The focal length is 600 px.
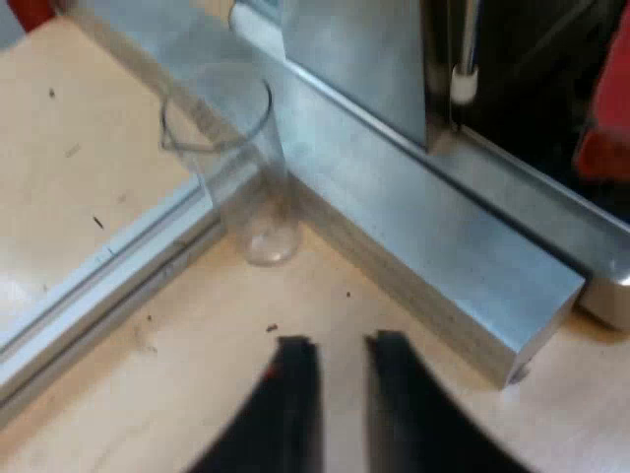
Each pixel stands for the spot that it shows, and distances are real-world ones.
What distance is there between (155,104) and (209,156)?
0.202m

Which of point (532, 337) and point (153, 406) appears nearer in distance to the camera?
point (532, 337)

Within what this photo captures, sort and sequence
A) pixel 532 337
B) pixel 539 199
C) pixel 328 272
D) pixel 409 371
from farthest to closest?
pixel 328 272, pixel 539 199, pixel 532 337, pixel 409 371

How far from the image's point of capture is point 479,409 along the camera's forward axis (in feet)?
1.013

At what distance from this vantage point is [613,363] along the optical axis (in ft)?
1.020

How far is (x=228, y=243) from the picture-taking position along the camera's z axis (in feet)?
1.239

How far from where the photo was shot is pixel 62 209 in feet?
1.338

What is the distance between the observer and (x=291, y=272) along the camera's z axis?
363 mm

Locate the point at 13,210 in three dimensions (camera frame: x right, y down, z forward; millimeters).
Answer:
(-212, -28, 413)

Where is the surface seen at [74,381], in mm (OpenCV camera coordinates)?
(-143, 75, 347)

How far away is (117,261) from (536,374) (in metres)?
0.241

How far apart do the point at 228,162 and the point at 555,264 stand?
16.1 cm

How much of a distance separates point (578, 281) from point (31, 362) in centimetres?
28.7

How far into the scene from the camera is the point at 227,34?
0.393 m

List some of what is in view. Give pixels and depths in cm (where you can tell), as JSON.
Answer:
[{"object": "metal rail", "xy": [108, 286], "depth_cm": 34.1}, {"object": "wooden table", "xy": [197, 395], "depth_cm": 33.3}, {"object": "empty clear measuring glass", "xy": [241, 168]}]

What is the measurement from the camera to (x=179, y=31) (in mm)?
401

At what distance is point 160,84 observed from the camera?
0.417 metres

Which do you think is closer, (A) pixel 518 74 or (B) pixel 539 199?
(B) pixel 539 199
